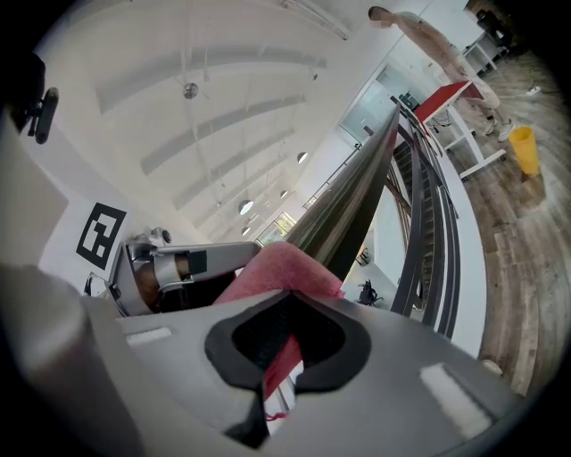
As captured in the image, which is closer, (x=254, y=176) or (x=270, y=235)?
(x=254, y=176)

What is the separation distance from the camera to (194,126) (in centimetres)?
180.8

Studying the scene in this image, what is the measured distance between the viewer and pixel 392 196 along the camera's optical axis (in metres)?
2.528

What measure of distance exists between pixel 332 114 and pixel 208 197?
4741 millimetres

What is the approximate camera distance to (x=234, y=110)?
2.184 metres

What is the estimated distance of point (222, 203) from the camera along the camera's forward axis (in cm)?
418.6

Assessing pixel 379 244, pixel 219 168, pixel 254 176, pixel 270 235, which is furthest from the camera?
pixel 270 235

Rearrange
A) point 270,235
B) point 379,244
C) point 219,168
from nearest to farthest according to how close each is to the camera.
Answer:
1. point 379,244
2. point 219,168
3. point 270,235

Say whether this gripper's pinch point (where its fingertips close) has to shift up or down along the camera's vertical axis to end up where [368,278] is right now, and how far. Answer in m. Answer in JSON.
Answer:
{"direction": "down", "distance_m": 1.583}

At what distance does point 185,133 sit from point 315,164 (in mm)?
4836

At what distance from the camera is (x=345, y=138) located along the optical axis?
4.188 meters

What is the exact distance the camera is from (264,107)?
2.685 m

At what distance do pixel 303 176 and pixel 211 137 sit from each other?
4.669 m

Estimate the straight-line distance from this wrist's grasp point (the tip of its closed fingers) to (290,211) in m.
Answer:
7.074

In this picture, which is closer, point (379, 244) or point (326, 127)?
point (379, 244)

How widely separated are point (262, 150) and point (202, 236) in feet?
12.017

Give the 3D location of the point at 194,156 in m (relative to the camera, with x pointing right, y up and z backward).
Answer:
(-2.016, 1.458, -2.279)

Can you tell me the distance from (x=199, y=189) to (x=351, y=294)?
5319 mm

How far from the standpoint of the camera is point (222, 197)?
400.4 centimetres

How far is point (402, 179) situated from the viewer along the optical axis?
2.796m

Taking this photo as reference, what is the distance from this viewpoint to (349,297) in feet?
12.382

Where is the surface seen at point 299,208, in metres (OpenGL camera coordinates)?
(0.472, 0.983, -7.278)

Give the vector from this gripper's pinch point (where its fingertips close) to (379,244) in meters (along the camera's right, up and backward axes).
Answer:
(1.463, -0.237, -1.865)

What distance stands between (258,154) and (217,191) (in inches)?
66.96

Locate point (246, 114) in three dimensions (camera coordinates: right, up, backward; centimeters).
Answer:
(-101.1, 257.1, -250.0)

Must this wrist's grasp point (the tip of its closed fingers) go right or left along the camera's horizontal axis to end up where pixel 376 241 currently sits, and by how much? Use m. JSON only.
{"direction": "right", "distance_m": 1.427}
